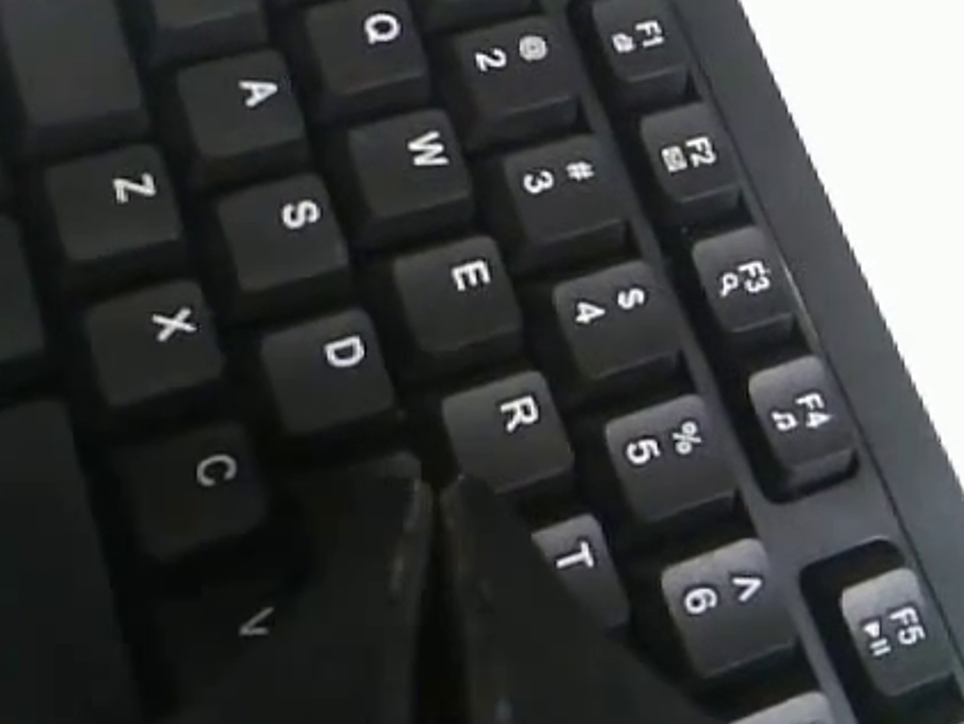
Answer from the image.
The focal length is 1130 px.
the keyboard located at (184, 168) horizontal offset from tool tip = 0.031 metres to the left
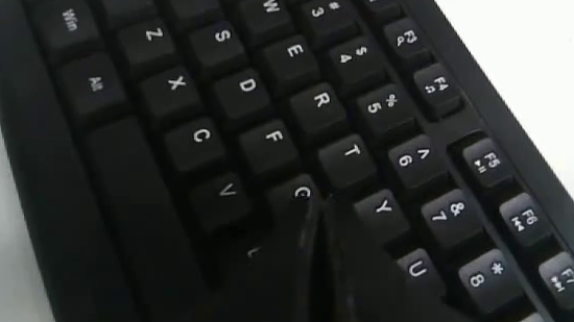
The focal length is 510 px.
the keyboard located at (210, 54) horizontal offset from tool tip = 0.033 metres to the left
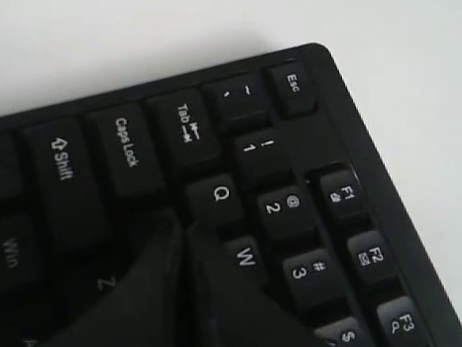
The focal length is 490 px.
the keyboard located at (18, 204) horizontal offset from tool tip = 0.045 metres to the left
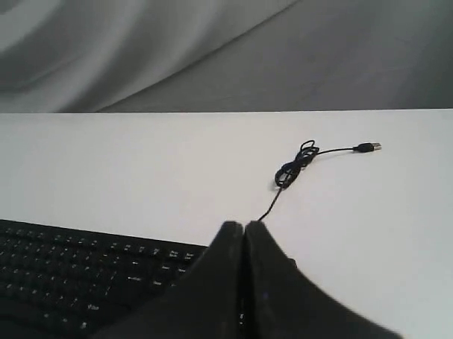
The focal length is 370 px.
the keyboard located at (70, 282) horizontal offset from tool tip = 0.181 metres to the left
